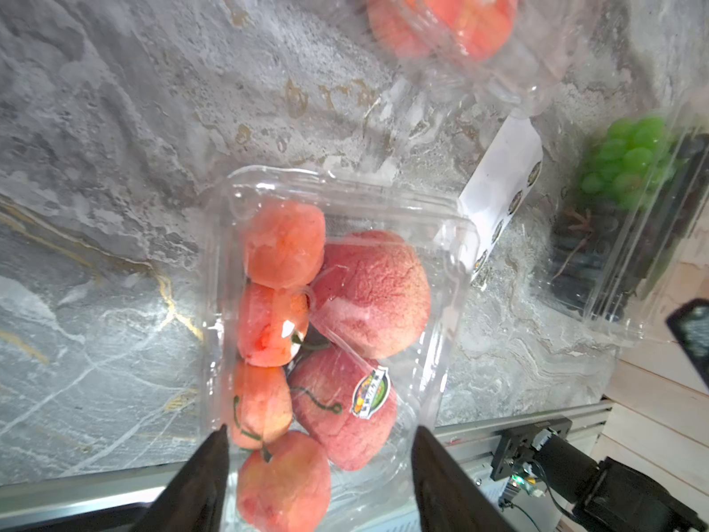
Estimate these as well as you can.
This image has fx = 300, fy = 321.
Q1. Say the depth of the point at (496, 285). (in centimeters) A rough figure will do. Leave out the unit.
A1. 31

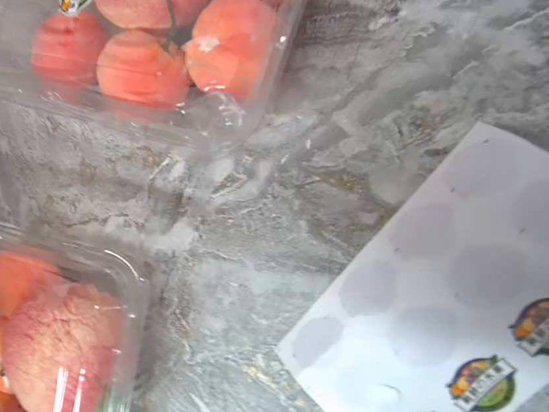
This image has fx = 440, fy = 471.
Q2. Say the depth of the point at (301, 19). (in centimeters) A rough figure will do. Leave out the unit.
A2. 24

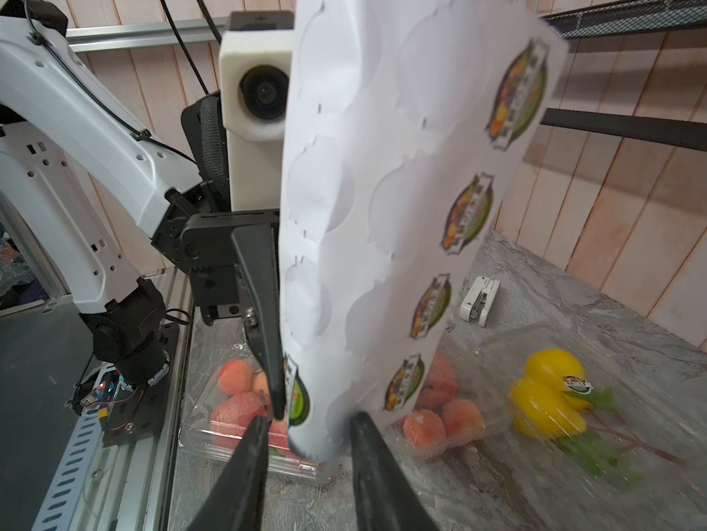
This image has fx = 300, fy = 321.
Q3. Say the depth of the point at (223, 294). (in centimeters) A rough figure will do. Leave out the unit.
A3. 17

